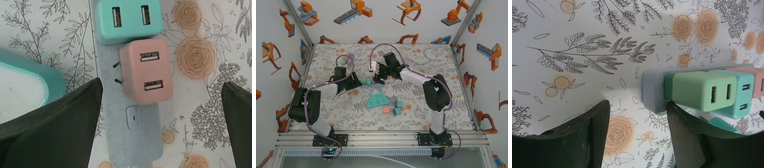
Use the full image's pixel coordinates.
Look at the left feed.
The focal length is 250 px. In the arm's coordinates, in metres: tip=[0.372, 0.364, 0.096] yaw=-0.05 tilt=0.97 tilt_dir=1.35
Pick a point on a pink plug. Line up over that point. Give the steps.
Pink plug: pixel (145, 70)
Where the gripper would land: (156, 85)
Offset right in the image ≈ -0.007 m
Offset up in the image ≈ 0.009 m
Image right, in the arm's axes = (cos(yaw), sin(yaw)) = (cos(-0.05), sin(-0.05)) = (0.999, -0.050)
Image up, in the arm's axes = (-sin(yaw), cos(yaw)) = (0.050, 0.999)
Move = offset right · image right + offset up · image up = -0.007 · (0.999, -0.050) + 0.009 · (0.050, 0.999) = (-0.007, 0.009) m
Target = tip + move = (0.372, 0.364) + (-0.007, 0.009) = (0.365, 0.373) m
Length of the move = √((-0.007)² + 0.009²) = 0.011 m
Lined up before the move (within 0.02 m)? 0.011 < 0.02, so yes
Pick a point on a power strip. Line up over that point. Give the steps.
Power strip: pixel (126, 141)
Where the gripper would land: (156, 85)
Offset right in the image ≈ -0.014 m
Offset up in the image ≈ -0.046 m
Image right, in the arm's axes = (cos(yaw), sin(yaw)) = (cos(-0.05), sin(-0.05)) = (0.999, -0.050)
Image up, in the arm's axes = (-sin(yaw), cos(yaw)) = (0.050, 0.999)
Move = offset right · image right + offset up · image up = -0.014 · (0.999, -0.050) + (-0.046) · (0.050, 0.999) = (-0.016, -0.045) m
Target = tip + move = (0.372, 0.364) + (-0.016, -0.045) = (0.356, 0.319) m
Length of the move = √((-0.016)² + (-0.045)²) = 0.048 m
Lined up before the move (within 0.02 m)? 0.048 ≥ 0.02, so no
